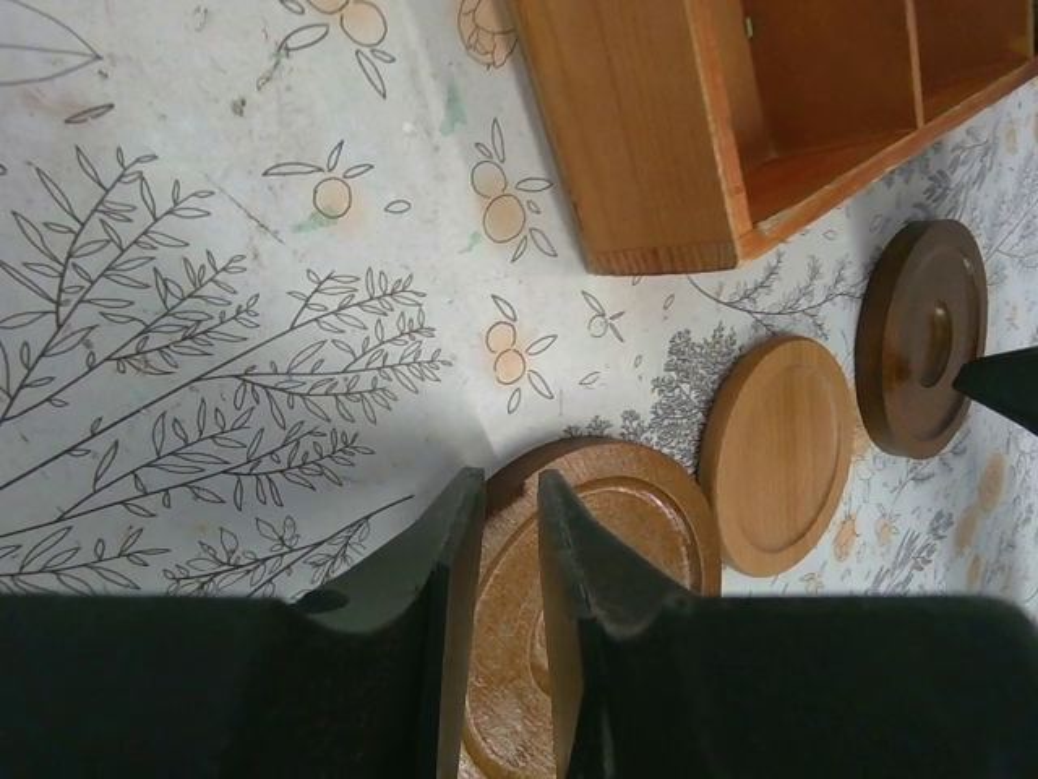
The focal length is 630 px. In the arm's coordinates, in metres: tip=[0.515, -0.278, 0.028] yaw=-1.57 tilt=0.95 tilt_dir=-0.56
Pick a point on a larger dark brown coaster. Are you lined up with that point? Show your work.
Larger dark brown coaster: at (925, 309)
Where the gripper would land if lowered vertically: (478, 467)
Gap right in the picture ≈ 0.226 m
Gap up in the picture ≈ 0.044 m
Picture right, in the arm's axes = (cos(yaw), sin(yaw)) = (cos(-1.57), sin(-1.57)) = (0.001, -1.000)
Picture up, in the arm's axes = (-sin(yaw), cos(yaw)) = (1.000, 0.001)
Move = gap right · picture right + gap up · picture up = 0.226 · (0.001, -1.000) + 0.044 · (1.000, 0.001) = (0.044, -0.226) m
New position = tip + move = (0.515, -0.278) + (0.044, -0.226) = (0.559, -0.504) m
Length of the move = √(0.044² + (-0.226)²) = 0.230 m
Lined up (within 0.02 m)? 0.230 ≥ 0.02, so no
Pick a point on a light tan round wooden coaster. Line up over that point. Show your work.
Light tan round wooden coaster: at (780, 426)
Where the gripper would land if lowered vertically: (478, 467)
Gap right in the picture ≈ 0.123 m
Gap up in the picture ≈ 0.000 m
Picture right, in the arm's axes = (cos(yaw), sin(yaw)) = (cos(-1.57), sin(-1.57)) = (0.001, -1.000)
Picture up, in the arm's axes = (-sin(yaw), cos(yaw)) = (1.000, 0.001)
Move = gap right · picture right + gap up · picture up = 0.123 · (0.001, -1.000) + 0.000 · (1.000, 0.001) = (0.000, -0.123) m
New position = tip + move = (0.515, -0.278) + (0.000, -0.123) = (0.515, -0.401) m
Length of the move = √(0.000² + (-0.123)²) = 0.123 m
Lined up to begin with (within 0.02 m)? 0.123 ≥ 0.02, so no
